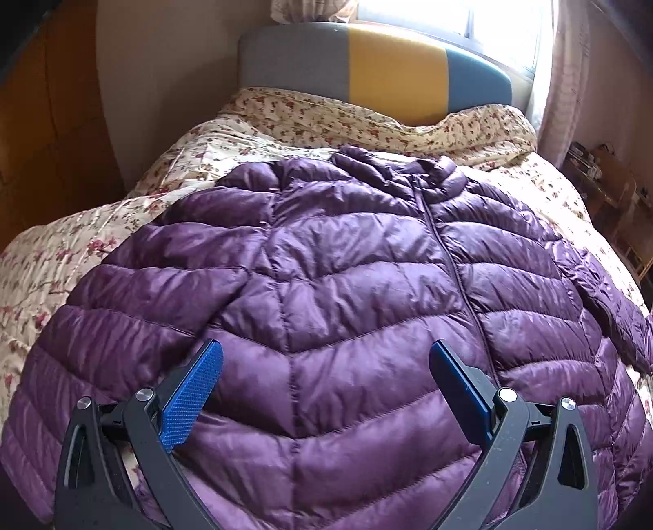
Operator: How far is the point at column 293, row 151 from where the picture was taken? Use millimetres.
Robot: 544
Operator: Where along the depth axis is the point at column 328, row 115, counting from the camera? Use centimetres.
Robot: 70
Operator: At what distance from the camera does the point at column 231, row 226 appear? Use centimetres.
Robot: 20
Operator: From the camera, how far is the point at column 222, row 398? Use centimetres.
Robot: 11
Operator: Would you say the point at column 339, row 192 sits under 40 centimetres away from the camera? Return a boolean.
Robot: true
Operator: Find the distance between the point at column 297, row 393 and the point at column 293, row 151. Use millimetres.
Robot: 554
